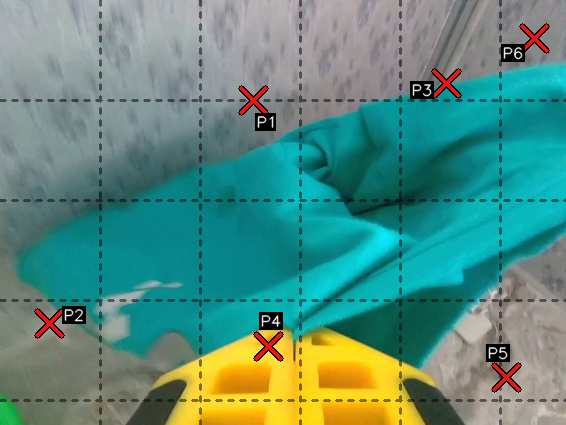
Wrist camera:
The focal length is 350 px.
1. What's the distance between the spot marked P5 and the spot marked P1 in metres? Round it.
That's roughly 0.55 m.
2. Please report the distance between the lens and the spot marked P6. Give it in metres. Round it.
The depth is 0.57 m.
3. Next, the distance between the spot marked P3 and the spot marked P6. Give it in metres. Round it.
That's roughly 0.17 m.
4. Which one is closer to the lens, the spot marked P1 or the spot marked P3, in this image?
the spot marked P1
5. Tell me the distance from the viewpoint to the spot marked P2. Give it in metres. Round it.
I'd say 0.48 m.
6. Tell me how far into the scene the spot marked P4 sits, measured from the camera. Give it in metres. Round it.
Approximately 0.08 m.
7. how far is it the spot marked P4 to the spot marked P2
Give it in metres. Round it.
Around 0.54 m, point to point.
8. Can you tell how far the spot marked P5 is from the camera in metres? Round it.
About 0.52 m from the camera.
